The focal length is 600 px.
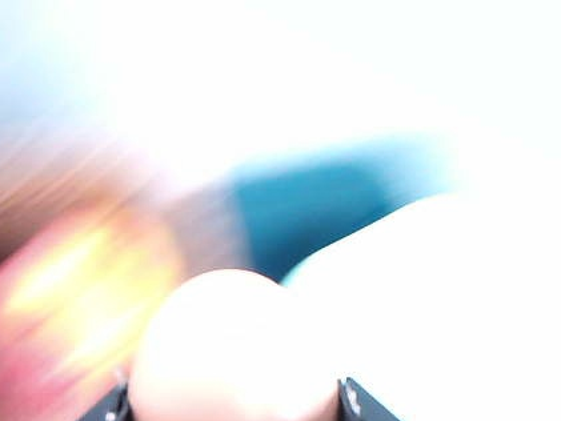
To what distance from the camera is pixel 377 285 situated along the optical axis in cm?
36.6

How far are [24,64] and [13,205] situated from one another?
0.14 m

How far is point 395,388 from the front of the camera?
0.35 meters

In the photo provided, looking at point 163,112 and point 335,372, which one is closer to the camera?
point 335,372

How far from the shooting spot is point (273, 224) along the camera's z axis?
0.39 meters

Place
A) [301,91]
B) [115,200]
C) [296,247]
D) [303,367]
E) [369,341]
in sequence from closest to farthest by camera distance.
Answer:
[303,367] → [115,200] → [369,341] → [296,247] → [301,91]

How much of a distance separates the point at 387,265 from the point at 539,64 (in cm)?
28.9

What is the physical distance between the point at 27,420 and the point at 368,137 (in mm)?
301

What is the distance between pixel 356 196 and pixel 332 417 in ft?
1.05

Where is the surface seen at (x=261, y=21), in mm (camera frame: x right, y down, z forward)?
(-14, -137, 454)

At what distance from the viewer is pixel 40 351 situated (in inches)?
9.21

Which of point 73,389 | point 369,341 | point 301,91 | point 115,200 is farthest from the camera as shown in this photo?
point 301,91

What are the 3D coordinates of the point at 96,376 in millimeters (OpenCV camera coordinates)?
(-77, 70, 246)

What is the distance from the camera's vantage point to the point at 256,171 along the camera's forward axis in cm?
40.1

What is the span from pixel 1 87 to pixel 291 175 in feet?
0.61

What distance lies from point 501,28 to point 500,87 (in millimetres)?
62

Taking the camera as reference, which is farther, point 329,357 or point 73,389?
point 73,389

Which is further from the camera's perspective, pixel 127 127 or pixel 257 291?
pixel 127 127

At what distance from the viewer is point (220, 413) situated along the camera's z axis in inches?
3.89

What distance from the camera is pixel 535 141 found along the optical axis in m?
0.51

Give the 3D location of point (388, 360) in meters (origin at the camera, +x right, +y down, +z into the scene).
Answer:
(0.063, 0.088, 0.355)

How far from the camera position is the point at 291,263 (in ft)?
1.25

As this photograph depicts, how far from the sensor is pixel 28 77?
365 mm
